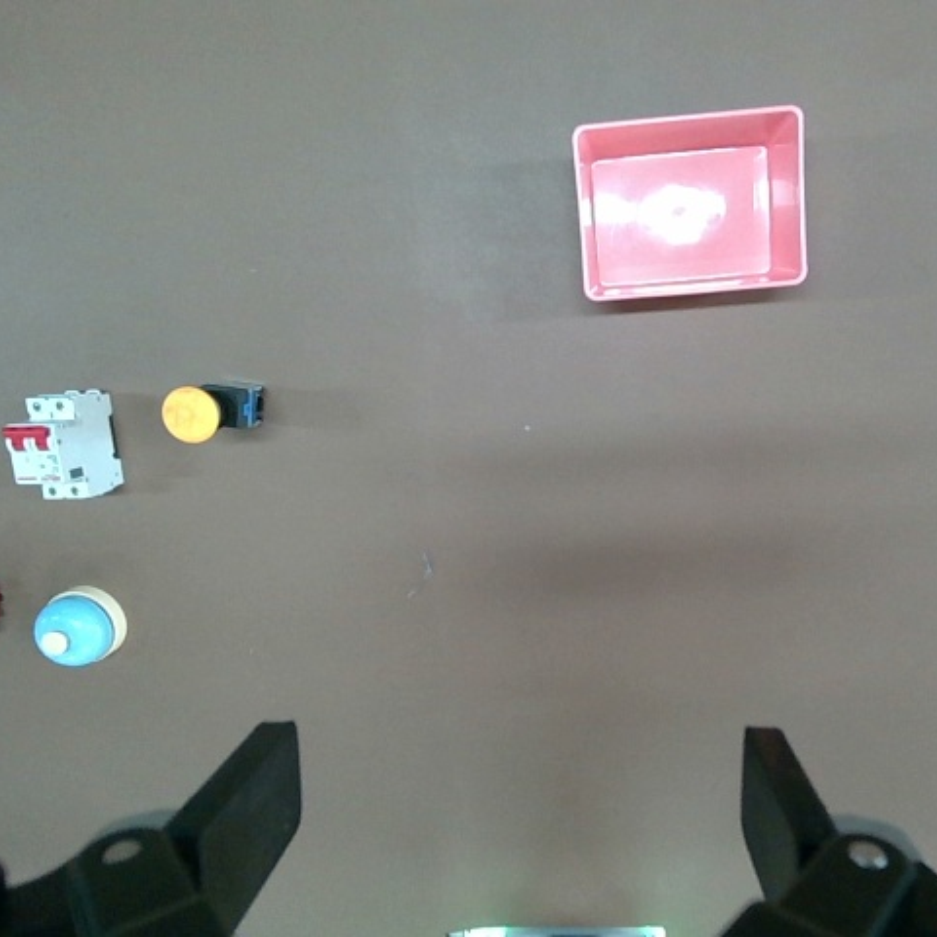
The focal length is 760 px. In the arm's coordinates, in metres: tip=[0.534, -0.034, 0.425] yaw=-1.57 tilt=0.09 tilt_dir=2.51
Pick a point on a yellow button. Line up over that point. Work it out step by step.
Yellow button: at (190, 410)
Going straight down, the gripper lands at: (587, 445)
Gap right in the image ≈ -0.269 m
Gap up in the image ≈ 0.037 m
Image right, in the arm's axes = (cos(yaw), sin(yaw)) = (cos(-1.57), sin(-1.57)) = (0.001, -1.000)
Image up, in the arm's axes = (-sin(yaw), cos(yaw)) = (1.000, 0.001)
Move = gap right * image right + gap up * image up = -0.269 * (0.001, -1.000) + 0.037 * (1.000, 0.001) = (0.037, 0.269) m
Target = tip + move = (0.534, -0.034) + (0.037, 0.269) = (0.571, 0.235) m
Length of the move = sqrt(0.037^2 + 0.269^2) = 0.272 m
Lined up to begin with (within 0.02 m)? 0.272 >= 0.02, so no
